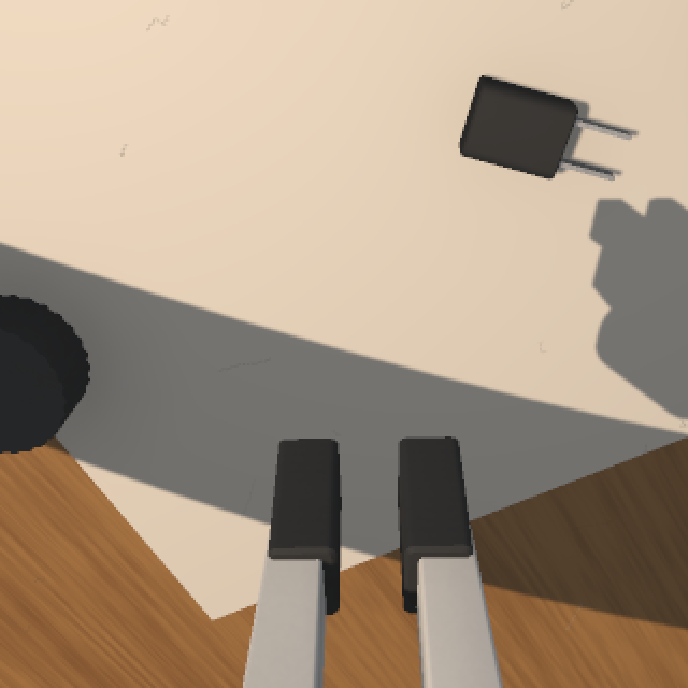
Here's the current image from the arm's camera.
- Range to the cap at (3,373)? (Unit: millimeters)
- 284mm.
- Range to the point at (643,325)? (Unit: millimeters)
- 282mm.
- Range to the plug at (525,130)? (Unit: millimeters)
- 240mm.
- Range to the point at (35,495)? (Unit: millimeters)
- 341mm.
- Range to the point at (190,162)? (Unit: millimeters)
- 270mm.
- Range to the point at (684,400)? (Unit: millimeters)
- 294mm.
